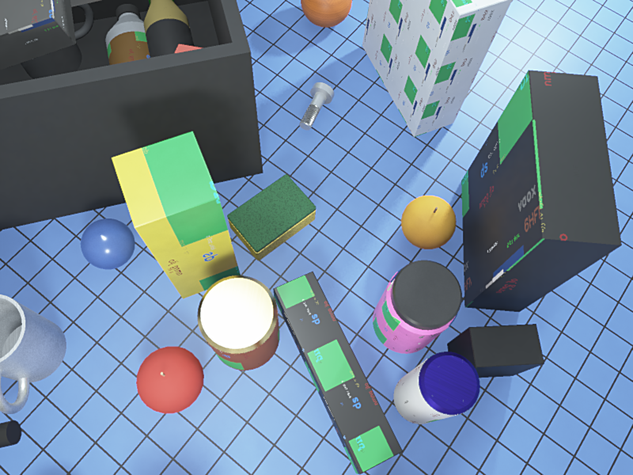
<question>Can you tell how far the box at pixel (336, 374) is from the camera, in mm?</question>
<answer>561</answer>
<question>Which one is farther, camera-wise: the spot at pixel (410, 142) or the can at pixel (240, 321)?</question>
<answer>spot at pixel (410, 142)</answer>
<question>Is the gap between the camera and the spot at pixel (145, 112) smaller than 700 mm?</question>
<answer>Yes.</answer>
<question>For the spot at pixel (454, 151) and the spot at pixel (345, 352), whose distance to the camera is larger?</question>
<answer>spot at pixel (454, 151)</answer>
